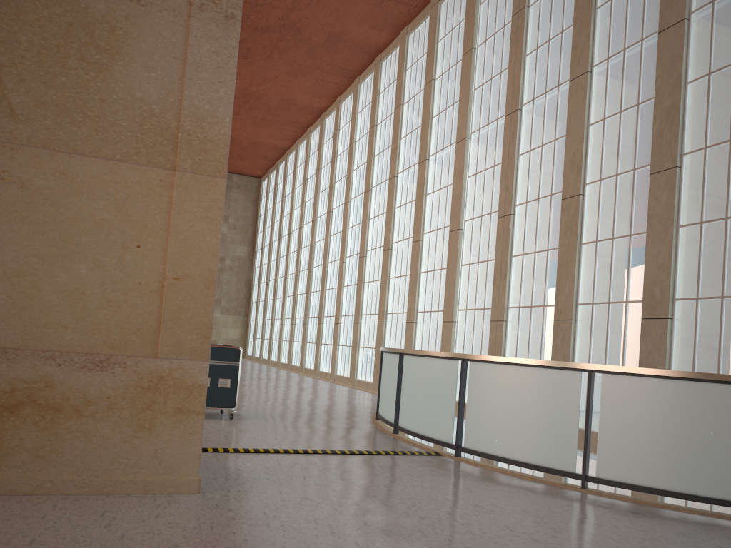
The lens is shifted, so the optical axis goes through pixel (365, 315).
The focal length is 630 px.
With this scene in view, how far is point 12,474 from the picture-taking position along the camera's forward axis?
632cm

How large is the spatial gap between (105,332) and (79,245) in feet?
3.08

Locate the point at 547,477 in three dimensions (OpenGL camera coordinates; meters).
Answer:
(5.10, -4.54, -17.75)

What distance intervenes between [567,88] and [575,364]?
41.5 feet

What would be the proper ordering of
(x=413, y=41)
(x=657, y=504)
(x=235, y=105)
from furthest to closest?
(x=235, y=105)
(x=413, y=41)
(x=657, y=504)

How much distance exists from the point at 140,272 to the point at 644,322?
12197 mm

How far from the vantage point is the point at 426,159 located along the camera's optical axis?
27.0 metres

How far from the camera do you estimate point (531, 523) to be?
22.4 ft

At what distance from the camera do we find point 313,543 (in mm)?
5546

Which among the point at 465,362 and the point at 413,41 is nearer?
the point at 465,362

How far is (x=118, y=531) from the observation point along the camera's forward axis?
5.45 metres

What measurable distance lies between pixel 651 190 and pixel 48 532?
47.7 ft

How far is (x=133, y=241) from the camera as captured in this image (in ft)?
22.3

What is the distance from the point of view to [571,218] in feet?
58.4

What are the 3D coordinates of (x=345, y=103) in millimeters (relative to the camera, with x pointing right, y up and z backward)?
(-1209, 13031, -38888)

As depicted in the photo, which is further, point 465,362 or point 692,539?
point 465,362

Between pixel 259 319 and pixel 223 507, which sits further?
pixel 259 319

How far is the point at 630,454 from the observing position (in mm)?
8485

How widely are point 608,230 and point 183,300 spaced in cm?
1295

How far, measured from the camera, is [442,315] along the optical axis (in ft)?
81.1

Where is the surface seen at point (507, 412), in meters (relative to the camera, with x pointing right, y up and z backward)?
(2.21, -1.52, -9.87)

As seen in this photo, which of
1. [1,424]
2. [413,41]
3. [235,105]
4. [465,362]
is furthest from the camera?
[235,105]

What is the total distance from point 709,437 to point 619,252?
8.99 meters
